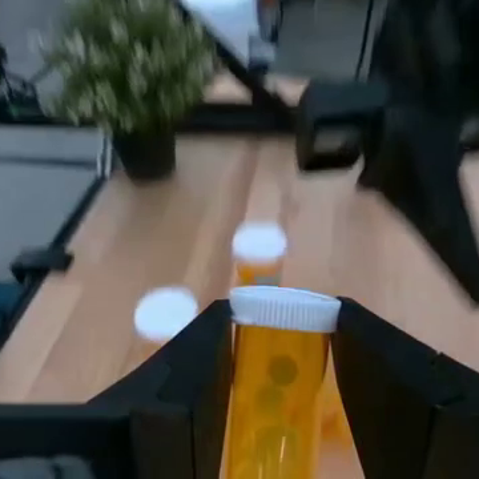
Does the cap at (x=260, y=244) have a width larger than 0.8 inches?
1) Yes
2) No
1
Of the two, the cap at (x=260, y=244) and the orange medicine bottle at (x=284, y=317), which one is farther back?
1) the cap
2) the orange medicine bottle
1
How much distance lies between the cap at (x=260, y=244) and the orange medicine bottle at (x=284, y=317), point to point?
1) 10 inches
2) 20 inches
1
